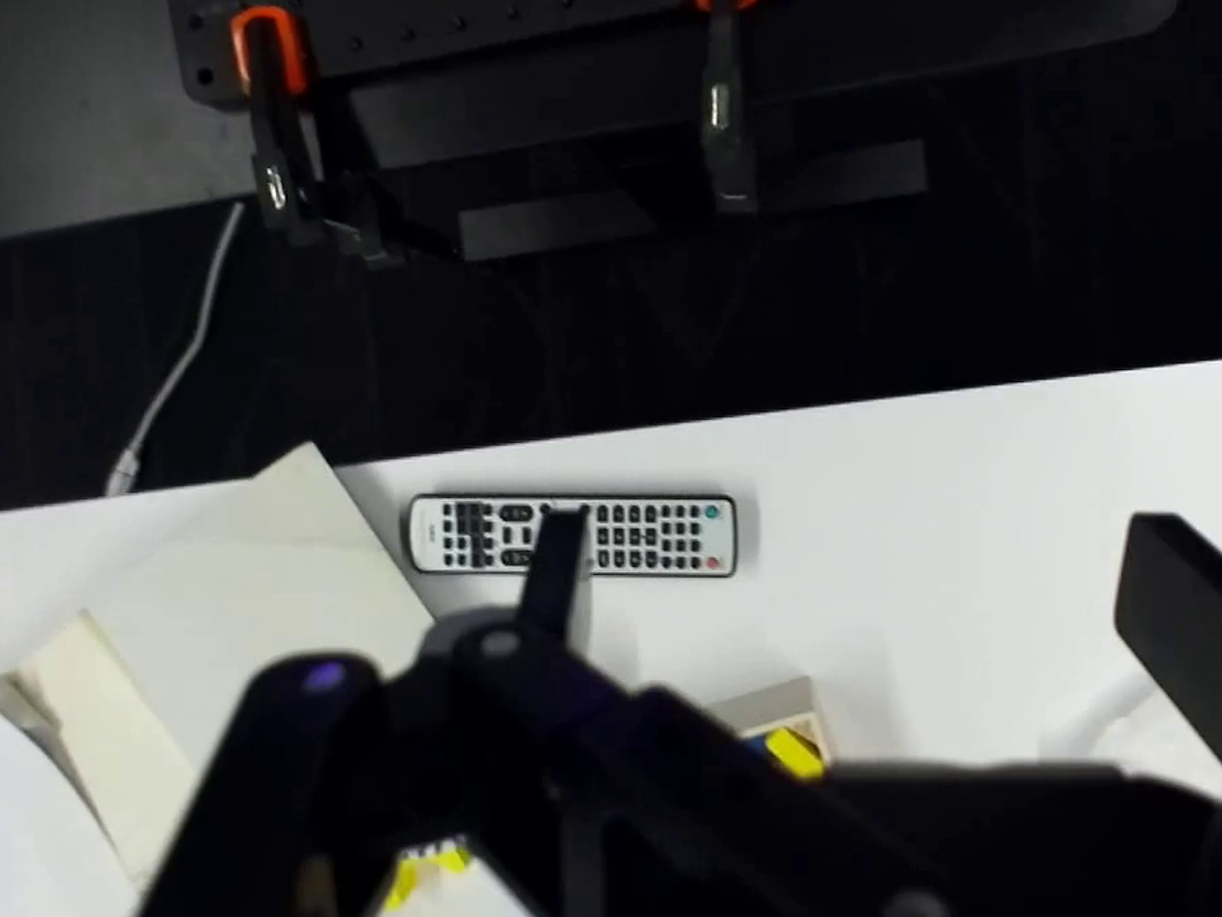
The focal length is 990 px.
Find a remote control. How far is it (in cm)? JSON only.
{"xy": [654, 535], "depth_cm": 59.2}
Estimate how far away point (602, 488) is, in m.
0.609
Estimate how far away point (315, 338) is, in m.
1.354
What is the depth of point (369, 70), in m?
0.455
